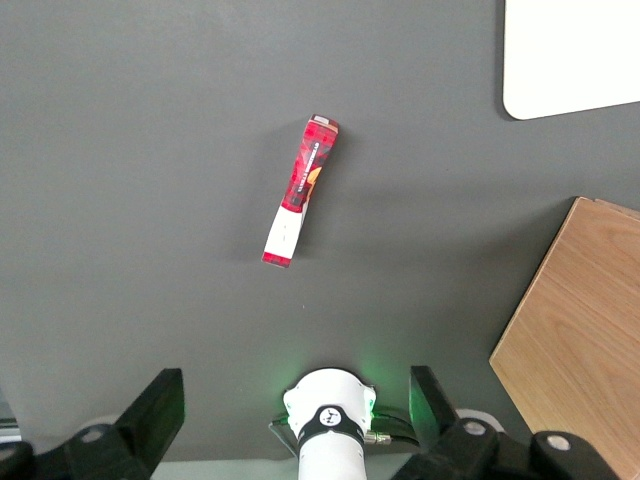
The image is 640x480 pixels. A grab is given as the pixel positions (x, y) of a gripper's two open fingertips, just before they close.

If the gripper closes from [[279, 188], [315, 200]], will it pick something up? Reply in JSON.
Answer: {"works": true}

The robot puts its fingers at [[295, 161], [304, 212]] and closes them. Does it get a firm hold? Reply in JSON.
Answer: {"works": false, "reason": "too_narrow"}

